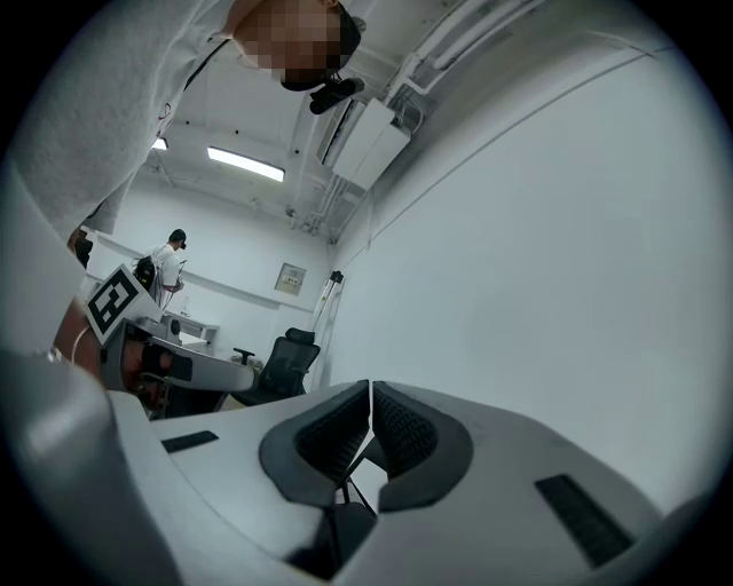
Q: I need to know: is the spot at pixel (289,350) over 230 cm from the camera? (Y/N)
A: N
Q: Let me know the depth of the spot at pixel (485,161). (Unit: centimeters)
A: 69 cm
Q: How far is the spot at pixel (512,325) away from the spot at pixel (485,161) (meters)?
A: 0.85 m
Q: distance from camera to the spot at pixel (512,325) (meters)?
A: 0.45 m
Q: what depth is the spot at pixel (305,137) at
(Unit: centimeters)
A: 188 cm
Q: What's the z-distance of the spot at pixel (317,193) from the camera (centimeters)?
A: 260 cm
